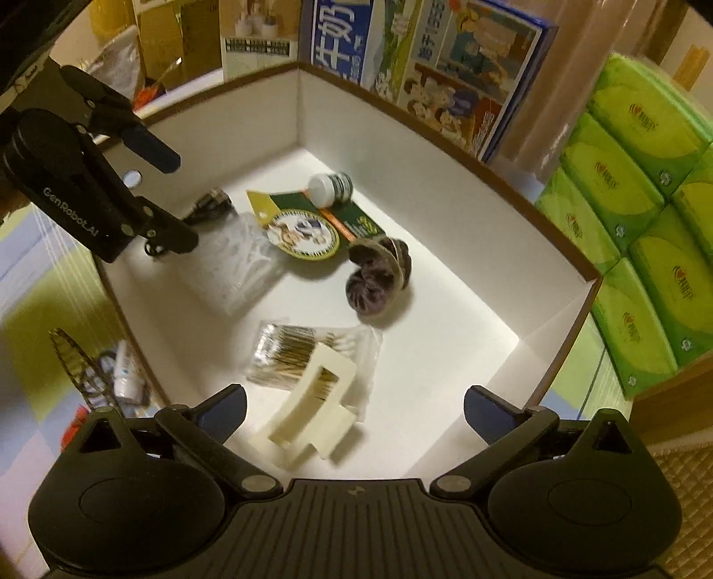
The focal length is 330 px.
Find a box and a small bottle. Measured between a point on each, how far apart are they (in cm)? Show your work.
Box: at (617, 189), depth ≈ 23.3 cm
Small bottle: at (328, 189), depth ≈ 29.2 cm
Gap in the image plane ≈ 27.9 cm
Depth gap = 29.2 - 23.3 = 5.9 cm
Distance = √(gap in the image plane² + depth gap²) = √(27.9² + 5.9²) = 28.5 cm
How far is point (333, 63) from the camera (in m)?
0.354
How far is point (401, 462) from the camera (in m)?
0.226
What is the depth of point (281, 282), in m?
0.279
